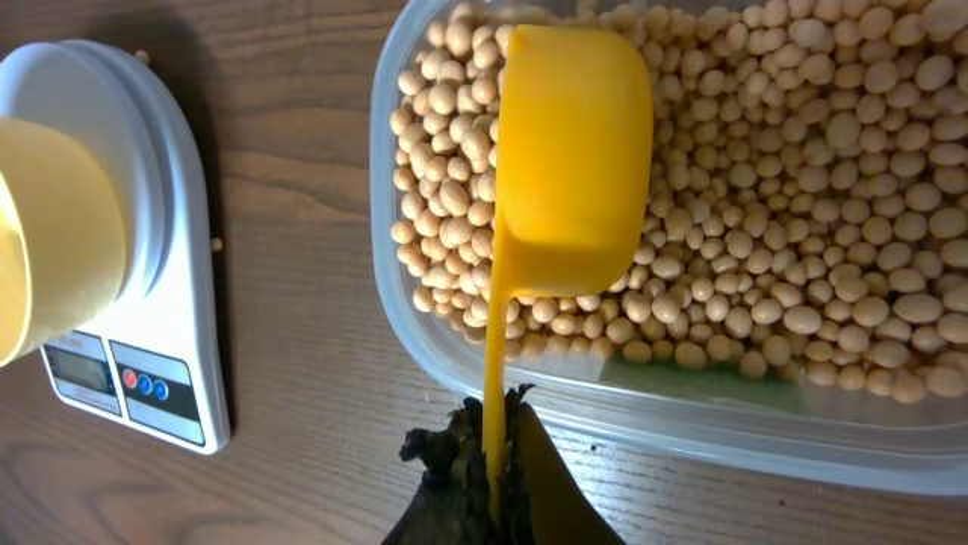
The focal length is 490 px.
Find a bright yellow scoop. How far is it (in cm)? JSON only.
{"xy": [577, 97], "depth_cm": 9.2}
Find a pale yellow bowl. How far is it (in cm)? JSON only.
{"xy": [62, 226], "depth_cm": 20.0}
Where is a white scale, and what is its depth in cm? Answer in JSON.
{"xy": [132, 368], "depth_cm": 28.1}
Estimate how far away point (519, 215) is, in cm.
9.5
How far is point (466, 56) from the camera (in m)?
0.12
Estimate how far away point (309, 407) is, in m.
0.26
